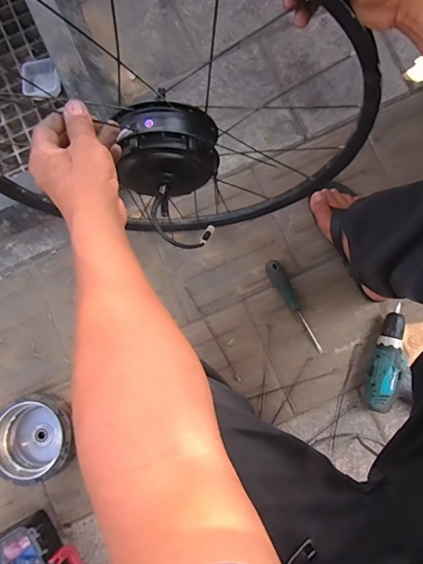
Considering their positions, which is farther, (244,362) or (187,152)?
(244,362)

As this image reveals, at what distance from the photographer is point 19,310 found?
32.36 inches

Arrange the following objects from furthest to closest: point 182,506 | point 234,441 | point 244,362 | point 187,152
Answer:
1. point 244,362
2. point 187,152
3. point 234,441
4. point 182,506

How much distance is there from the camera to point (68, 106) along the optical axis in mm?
420

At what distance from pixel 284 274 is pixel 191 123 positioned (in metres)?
0.38

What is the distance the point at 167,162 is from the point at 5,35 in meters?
0.73

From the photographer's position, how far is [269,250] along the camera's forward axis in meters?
0.84

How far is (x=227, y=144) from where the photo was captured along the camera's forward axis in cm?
87.2

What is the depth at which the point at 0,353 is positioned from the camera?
803mm

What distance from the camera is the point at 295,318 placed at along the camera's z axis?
2.673 ft

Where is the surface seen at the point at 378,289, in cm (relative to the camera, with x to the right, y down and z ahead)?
(29.9, 1.4, 72.7)

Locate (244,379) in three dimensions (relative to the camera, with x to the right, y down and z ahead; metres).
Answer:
(0.066, 0.194, 0.802)

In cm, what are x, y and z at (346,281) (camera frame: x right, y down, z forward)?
(27.5, -0.2, 82.9)

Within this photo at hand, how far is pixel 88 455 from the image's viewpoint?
24.6 cm

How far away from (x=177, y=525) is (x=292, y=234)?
0.71 meters

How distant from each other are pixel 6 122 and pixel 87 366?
2.818 feet

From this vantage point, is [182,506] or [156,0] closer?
[182,506]

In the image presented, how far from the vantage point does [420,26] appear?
1.057 feet

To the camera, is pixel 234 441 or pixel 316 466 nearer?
pixel 234 441

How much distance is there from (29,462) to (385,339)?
27.95 inches

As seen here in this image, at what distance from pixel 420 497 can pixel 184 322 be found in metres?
0.51

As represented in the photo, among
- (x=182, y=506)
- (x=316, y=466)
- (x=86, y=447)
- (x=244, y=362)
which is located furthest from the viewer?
(x=244, y=362)

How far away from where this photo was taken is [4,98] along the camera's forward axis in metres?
0.93
